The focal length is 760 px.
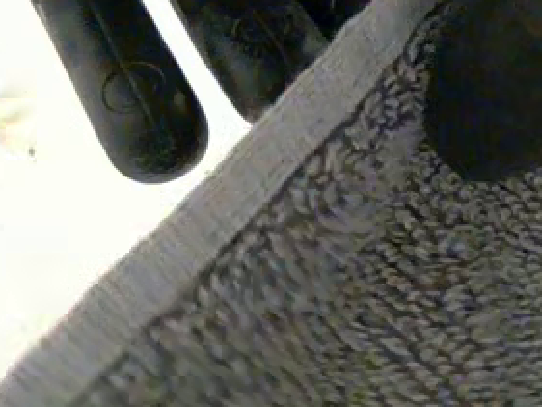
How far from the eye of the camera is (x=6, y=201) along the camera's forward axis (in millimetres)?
552

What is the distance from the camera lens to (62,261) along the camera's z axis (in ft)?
1.822

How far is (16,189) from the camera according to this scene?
554 millimetres

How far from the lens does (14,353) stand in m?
0.546

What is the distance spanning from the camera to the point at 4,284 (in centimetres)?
54.8

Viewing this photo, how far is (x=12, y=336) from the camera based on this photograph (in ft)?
1.795
